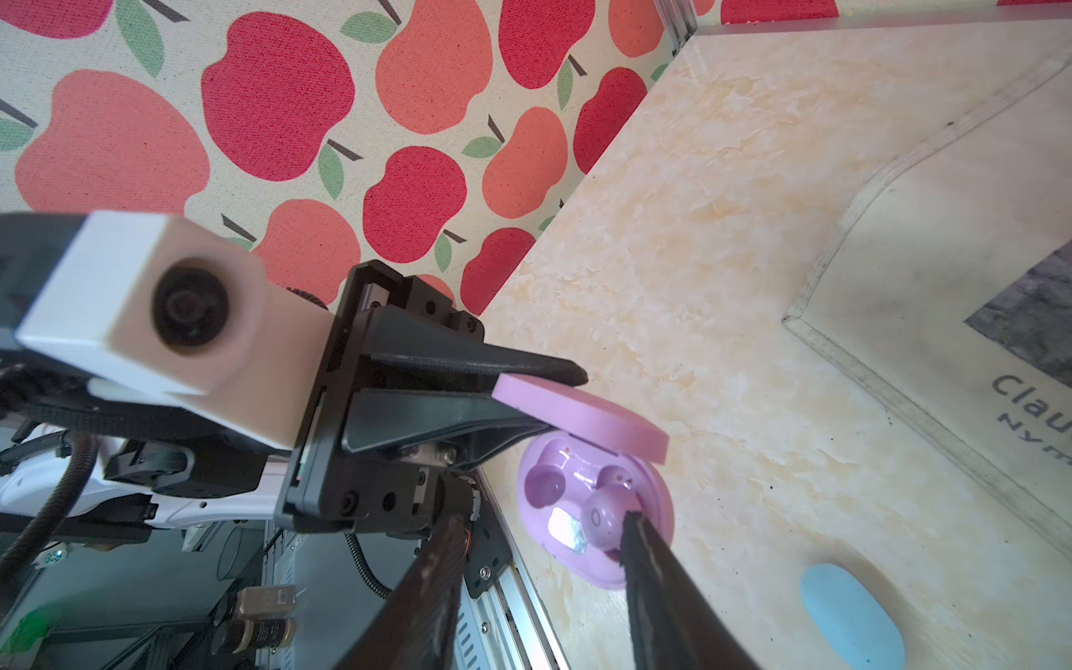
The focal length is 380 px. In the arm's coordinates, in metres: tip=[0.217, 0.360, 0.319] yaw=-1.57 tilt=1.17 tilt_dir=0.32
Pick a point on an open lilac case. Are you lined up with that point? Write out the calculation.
Open lilac case: pixel (537, 509)
Going straight down, the gripper lands at: (590, 546)
Gap right in the picture ~ -0.021 m
Gap up in the picture ~ 0.012 m
Picture right, in the arm's axes = (cos(yaw), sin(yaw)) = (cos(-1.57), sin(-1.57)) = (0.001, -1.000)
Picture up, in the arm's axes = (-sin(yaw), cos(yaw)) = (1.000, 0.001)
Move = gap right * picture right + gap up * picture up = -0.021 * (0.001, -1.000) + 0.012 * (1.000, 0.001) = (0.012, 0.021) m
New position = tip + move = (0.217, 0.360) + (0.012, 0.021) = (0.229, 0.381) m
Length of the move = sqrt(0.012**2 + 0.021**2) = 0.024 m
Lined up (within 0.02 m)? 0.024 >= 0.02, so no
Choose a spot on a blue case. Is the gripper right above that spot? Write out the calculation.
Blue case: pixel (850, 615)
Going straight down, the gripper lands at: (590, 546)
Gap right in the picture ~ 0.045 m
Gap up in the picture ~ -0.019 m
Picture right, in the arm's axes = (cos(yaw), sin(yaw)) = (cos(-1.57), sin(-1.57)) = (0.001, -1.000)
Picture up, in the arm's axes = (-sin(yaw), cos(yaw)) = (1.000, 0.001)
Move = gap right * picture right + gap up * picture up = 0.045 * (0.001, -1.000) + (-0.019) * (1.000, 0.001) = (-0.019, -0.045) m
New position = tip + move = (0.217, 0.360) + (-0.019, -0.045) = (0.198, 0.315) m
Length of the move = sqrt((-0.019)**2 + (-0.045)**2) = 0.049 m
Lined up (within 0.02 m)? 0.049 >= 0.02, so no
